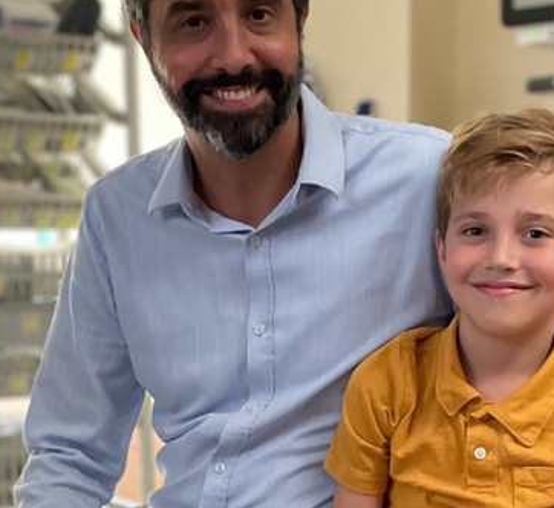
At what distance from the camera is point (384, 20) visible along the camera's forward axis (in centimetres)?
325

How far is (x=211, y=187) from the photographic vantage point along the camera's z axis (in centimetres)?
148

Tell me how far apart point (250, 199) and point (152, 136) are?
395cm

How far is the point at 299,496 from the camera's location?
1.35 m

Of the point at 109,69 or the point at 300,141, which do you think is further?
the point at 109,69

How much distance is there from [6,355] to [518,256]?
2.13 metres

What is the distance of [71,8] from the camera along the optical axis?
3.00 m

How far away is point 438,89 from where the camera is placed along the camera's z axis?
11.4 feet

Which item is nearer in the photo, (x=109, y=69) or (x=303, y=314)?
(x=303, y=314)

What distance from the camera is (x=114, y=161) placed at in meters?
5.34

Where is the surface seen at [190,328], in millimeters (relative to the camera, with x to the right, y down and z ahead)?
(-121, 104, 1421)

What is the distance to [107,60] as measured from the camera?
562 centimetres

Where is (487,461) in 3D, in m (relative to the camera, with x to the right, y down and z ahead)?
(0.24, 0.24, 1.15)

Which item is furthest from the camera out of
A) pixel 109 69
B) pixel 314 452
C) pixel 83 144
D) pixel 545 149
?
pixel 109 69

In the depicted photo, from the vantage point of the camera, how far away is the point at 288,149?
1.45 metres

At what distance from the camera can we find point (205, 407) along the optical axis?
1.43 m

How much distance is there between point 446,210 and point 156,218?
1.45 ft

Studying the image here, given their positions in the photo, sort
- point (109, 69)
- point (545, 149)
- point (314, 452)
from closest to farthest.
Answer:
1. point (545, 149)
2. point (314, 452)
3. point (109, 69)

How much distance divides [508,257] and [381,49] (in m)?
2.23

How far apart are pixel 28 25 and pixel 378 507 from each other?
210 cm

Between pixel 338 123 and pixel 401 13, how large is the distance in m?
1.86

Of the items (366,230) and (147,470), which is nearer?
(366,230)

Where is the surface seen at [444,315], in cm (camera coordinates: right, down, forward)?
(23, 9, 141)
